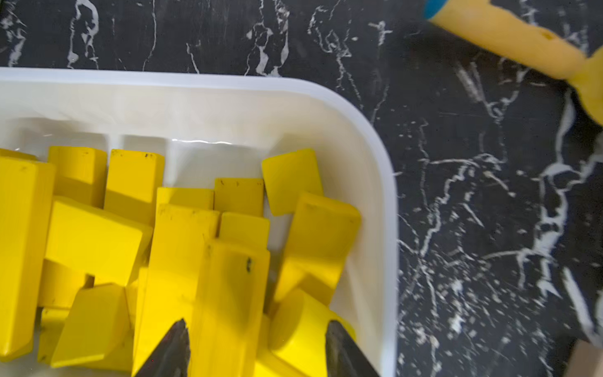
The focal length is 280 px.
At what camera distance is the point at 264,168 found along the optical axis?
153 millimetres

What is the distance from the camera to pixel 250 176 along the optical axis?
0.179 metres

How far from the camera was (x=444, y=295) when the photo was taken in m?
0.199

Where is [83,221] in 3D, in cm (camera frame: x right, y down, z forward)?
(-12.0, 1.7, 13.7)

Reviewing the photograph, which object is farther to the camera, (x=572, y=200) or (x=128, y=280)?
(x=572, y=200)

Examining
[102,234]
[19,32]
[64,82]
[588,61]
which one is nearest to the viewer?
[64,82]

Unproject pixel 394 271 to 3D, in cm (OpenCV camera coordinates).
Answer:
(3.7, 3.1, 12.3)

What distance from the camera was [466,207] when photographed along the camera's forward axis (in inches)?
8.00

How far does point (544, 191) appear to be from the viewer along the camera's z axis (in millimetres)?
211

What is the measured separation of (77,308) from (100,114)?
10.5 centimetres

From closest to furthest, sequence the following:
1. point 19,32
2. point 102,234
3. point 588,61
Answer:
point 102,234
point 19,32
point 588,61

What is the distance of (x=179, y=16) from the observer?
7.02 inches

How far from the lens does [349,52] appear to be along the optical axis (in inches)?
7.67

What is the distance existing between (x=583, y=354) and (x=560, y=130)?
0.430ft

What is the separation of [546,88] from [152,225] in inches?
10.68

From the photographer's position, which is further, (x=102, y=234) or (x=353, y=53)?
(x=353, y=53)

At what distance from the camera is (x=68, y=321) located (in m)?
0.140

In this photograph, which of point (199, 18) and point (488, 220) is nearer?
point (199, 18)

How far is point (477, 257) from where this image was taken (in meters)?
0.203

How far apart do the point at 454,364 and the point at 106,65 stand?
0.294 m

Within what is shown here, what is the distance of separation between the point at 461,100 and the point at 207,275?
7.63 inches

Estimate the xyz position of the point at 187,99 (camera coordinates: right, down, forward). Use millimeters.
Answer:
(-56, -41, 128)

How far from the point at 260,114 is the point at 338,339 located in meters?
0.101
